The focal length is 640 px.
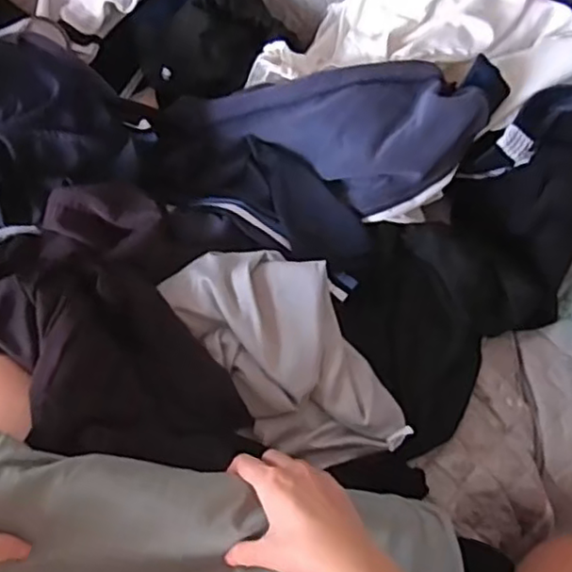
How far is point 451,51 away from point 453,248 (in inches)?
8.68

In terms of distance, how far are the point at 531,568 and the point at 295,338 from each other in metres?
0.287

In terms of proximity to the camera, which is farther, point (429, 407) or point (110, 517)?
point (429, 407)

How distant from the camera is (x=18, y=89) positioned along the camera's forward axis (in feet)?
1.939

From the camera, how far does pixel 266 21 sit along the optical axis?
29.13 inches

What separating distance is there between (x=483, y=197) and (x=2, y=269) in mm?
511

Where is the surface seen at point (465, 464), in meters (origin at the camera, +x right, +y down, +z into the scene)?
(0.173, 0.173, 0.645)

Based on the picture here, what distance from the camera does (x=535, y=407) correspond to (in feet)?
2.287

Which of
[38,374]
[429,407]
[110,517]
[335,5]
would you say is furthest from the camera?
[335,5]

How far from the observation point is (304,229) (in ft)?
2.118

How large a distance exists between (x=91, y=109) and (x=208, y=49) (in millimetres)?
164

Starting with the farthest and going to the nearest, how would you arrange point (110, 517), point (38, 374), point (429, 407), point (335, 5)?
point (335, 5) → point (429, 407) → point (38, 374) → point (110, 517)

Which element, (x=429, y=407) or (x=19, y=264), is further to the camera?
(x=429, y=407)

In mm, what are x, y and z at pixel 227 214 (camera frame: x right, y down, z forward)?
(-59, -71, 635)

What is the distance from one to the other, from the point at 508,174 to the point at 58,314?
50.5 cm

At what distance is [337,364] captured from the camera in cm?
60.6

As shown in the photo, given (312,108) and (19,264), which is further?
(312,108)

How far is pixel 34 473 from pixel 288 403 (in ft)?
0.772

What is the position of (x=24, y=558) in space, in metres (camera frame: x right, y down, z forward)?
(-0.174, 0.181, 0.419)

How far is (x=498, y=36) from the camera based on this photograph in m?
0.725

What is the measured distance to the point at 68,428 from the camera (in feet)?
1.518

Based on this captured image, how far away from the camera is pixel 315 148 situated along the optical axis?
670 mm

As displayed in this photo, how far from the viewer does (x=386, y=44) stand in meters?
0.701
